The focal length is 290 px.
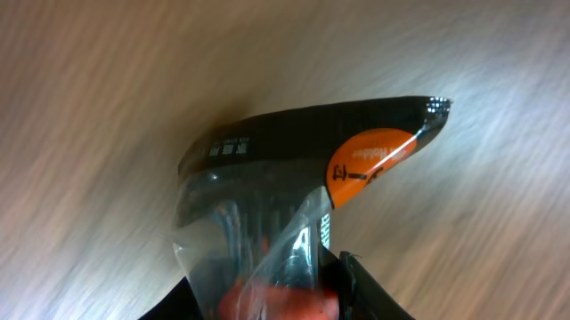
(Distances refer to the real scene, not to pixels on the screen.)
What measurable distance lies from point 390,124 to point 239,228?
0.043 metres

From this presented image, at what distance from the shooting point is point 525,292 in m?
0.143

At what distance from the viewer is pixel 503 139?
0.428 ft

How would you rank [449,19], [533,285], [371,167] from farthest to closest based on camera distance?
[533,285] → [449,19] → [371,167]

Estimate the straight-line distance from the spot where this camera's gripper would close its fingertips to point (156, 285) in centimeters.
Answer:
5.9

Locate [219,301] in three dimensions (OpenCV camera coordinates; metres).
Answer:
(-0.014, 0.032, 0.064)

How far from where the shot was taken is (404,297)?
0.436 feet

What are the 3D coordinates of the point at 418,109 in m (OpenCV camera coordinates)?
(0.031, -0.011, 0.066)

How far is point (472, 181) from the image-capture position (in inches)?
5.16

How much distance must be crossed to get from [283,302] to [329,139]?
0.040m

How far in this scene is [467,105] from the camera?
126 millimetres

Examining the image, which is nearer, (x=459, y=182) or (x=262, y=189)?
(x=262, y=189)

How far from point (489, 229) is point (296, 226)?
0.118m

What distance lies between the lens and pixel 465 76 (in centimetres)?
12.5

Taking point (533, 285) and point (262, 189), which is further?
point (533, 285)

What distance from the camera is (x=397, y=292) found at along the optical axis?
0.132 metres

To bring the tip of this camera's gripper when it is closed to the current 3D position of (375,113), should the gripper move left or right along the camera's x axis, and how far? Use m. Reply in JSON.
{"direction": "right", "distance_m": 0.022}

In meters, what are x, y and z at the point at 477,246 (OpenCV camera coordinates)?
(0.093, 0.042, 0.136)

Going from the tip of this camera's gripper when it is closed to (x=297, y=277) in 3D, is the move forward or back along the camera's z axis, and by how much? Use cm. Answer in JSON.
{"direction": "back", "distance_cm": 2.7}

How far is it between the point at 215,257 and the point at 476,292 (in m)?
0.138

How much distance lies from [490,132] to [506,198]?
33mm

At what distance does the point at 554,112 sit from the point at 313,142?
135 millimetres

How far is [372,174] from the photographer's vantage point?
6.6cm

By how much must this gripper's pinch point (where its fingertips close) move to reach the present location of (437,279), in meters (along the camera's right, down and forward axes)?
(0.073, 0.022, 0.040)

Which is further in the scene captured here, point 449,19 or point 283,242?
point 449,19

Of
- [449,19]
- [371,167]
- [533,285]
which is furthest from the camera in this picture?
[533,285]

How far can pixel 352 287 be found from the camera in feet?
0.236
